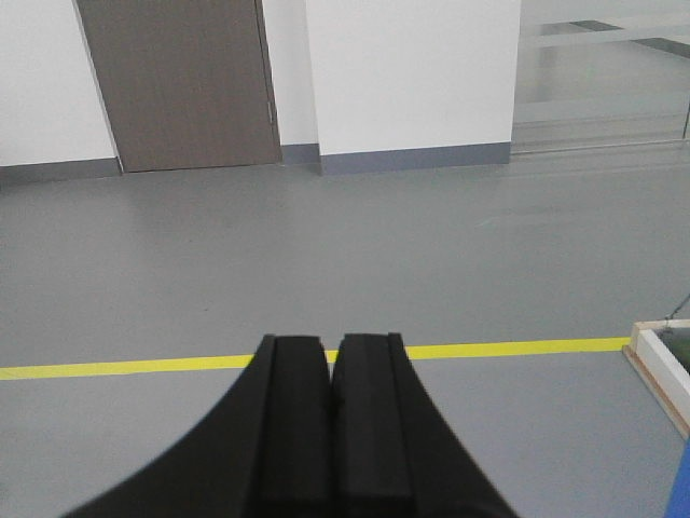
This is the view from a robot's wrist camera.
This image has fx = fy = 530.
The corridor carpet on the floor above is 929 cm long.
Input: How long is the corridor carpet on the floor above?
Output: The corridor carpet is 929 cm long.
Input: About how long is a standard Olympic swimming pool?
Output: 50 metres
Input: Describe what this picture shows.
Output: Two black gripper fingers point into a room with a grey floor crossed by a yellow line, with white walls and a brown door at the back and part of a white-edged box and something blue on the right.
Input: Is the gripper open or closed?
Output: The gripper is closed, or very nearly so.
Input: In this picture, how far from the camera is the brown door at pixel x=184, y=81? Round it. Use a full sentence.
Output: From the lens, the brown door at pixel x=184, y=81 is about 9 feet away.
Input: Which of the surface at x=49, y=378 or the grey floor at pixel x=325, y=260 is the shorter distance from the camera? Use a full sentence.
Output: Of the grey floor at pixel x=325, y=260 and the surface at x=49, y=378, the one nearer the lens is the surface at x=49, y=378.
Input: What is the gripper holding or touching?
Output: Nothing but its own fingers
